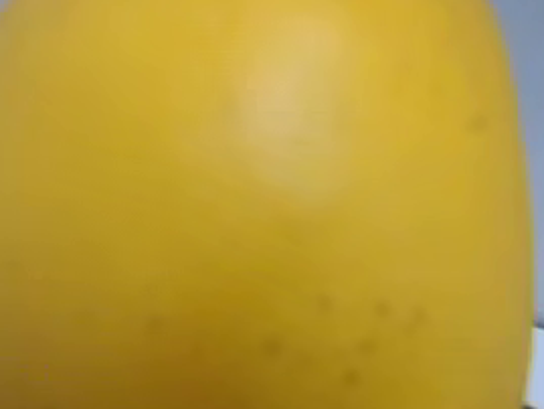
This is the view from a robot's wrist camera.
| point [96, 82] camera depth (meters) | 0.074 |
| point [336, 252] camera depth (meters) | 0.074 |
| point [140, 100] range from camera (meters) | 0.072 |
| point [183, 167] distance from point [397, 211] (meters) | 0.017 |
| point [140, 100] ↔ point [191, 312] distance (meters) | 0.016 |
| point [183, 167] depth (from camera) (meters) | 0.072 |
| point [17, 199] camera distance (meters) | 0.075 |
